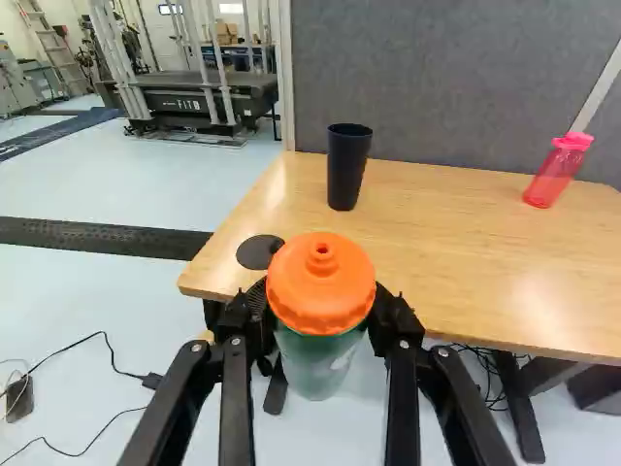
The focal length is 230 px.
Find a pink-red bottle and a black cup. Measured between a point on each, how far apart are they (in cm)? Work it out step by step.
Pink-red bottle: pixel (557, 170), depth ≈ 51.5 cm
Black cup: pixel (347, 168), depth ≈ 46.5 cm
Gap across the image ≈ 49.0 cm
Depth gap = 51.5 - 46.5 = 5.0 cm
Distance = sqrt(gap across the image^2 + depth gap^2) = sqrt(49.0^2 + 5.0^2) = 49.3 cm
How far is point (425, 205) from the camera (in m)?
0.57
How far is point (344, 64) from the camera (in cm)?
64.8
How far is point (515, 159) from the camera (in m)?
0.72
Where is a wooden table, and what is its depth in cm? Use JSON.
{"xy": [436, 243], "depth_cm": 46.6}
